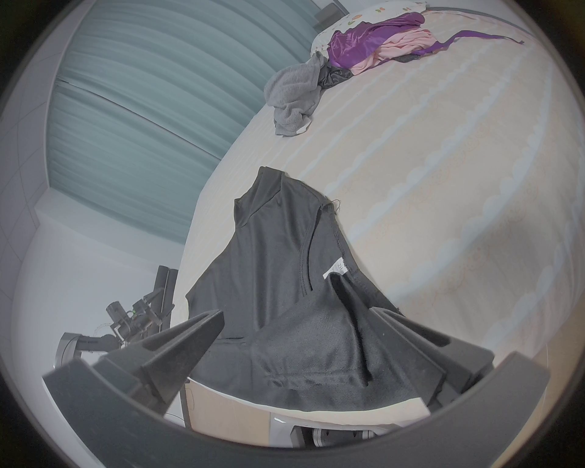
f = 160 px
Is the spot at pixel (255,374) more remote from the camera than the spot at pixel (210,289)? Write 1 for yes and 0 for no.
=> 0
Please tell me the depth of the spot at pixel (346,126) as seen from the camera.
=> The range from the camera to the spot at pixel (346,126) is 23.5 cm.
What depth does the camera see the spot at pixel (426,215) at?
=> Seen from the camera, the spot at pixel (426,215) lies at a depth of 11.8 cm.
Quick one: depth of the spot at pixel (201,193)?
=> In this image, the depth of the spot at pixel (201,193) is roughly 134.6 cm.
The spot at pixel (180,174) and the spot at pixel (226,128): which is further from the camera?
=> Of the spot at pixel (180,174) and the spot at pixel (226,128), the one with the larger depth is the spot at pixel (180,174).
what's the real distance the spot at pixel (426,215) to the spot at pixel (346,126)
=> Taking depth into account, the spot at pixel (426,215) and the spot at pixel (346,126) are 20.8 cm apart.
